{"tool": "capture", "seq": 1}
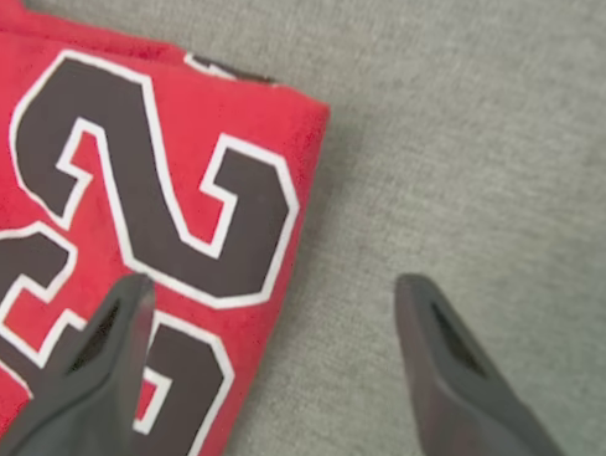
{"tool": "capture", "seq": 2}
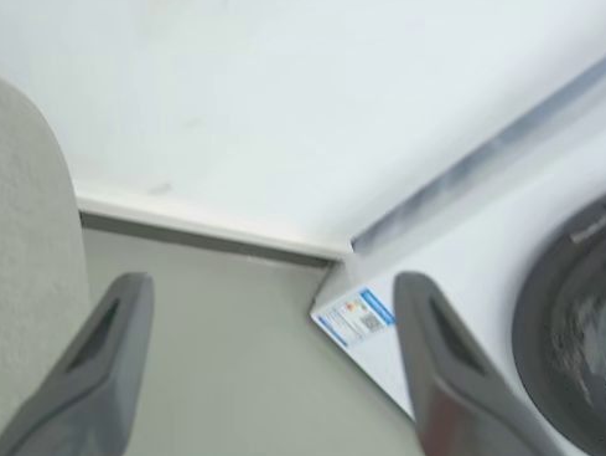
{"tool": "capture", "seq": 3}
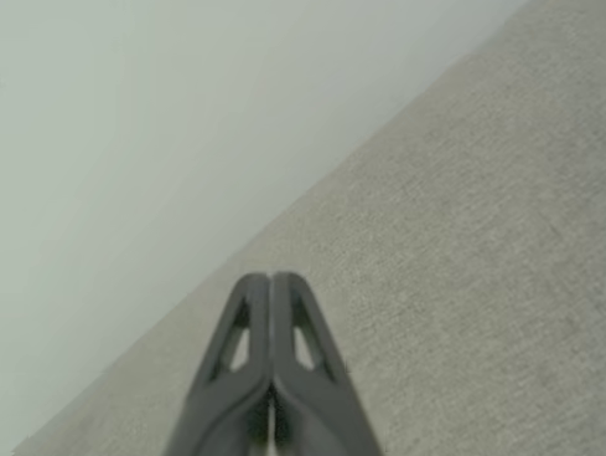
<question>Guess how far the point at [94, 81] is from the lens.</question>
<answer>Around 23.7 inches.</answer>
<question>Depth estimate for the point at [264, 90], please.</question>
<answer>Around 23.9 inches.</answer>
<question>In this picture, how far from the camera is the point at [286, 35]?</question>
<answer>Around 22.9 inches.</answer>
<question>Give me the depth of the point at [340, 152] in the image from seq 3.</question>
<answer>Around 25.1 inches.</answer>
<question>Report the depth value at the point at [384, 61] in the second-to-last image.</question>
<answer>Around 22.9 inches.</answer>
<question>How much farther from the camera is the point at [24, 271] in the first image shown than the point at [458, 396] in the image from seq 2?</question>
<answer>3.1 inches.</answer>
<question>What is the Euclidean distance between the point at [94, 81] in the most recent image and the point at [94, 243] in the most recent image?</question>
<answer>Around 7.4 inches.</answer>
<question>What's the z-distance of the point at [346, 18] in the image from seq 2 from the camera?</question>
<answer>Around 21.2 inches.</answer>
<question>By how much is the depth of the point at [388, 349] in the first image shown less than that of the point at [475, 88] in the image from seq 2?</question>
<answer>18.0 inches.</answer>
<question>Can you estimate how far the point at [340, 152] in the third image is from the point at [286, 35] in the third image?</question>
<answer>Around 5.0 inches.</answer>
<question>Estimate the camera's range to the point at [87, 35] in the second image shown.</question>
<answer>Around 19.7 inches.</answer>
